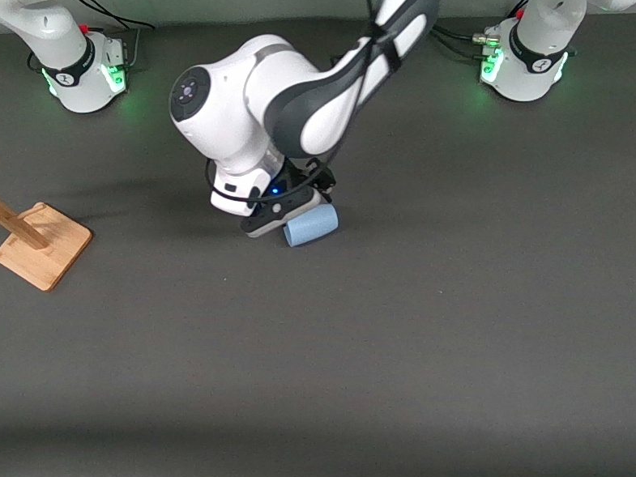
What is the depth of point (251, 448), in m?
0.989
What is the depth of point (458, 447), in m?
0.972
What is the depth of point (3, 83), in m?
1.311
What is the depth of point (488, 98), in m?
1.232
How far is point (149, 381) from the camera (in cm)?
103.7
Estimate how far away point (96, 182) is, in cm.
120.0
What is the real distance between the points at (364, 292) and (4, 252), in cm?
77.2
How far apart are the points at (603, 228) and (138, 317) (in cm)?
98.5
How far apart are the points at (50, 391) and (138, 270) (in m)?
0.290
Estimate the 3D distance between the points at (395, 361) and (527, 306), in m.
0.289
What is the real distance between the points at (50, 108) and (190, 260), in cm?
54.1
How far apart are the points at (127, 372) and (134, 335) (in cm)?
7.3
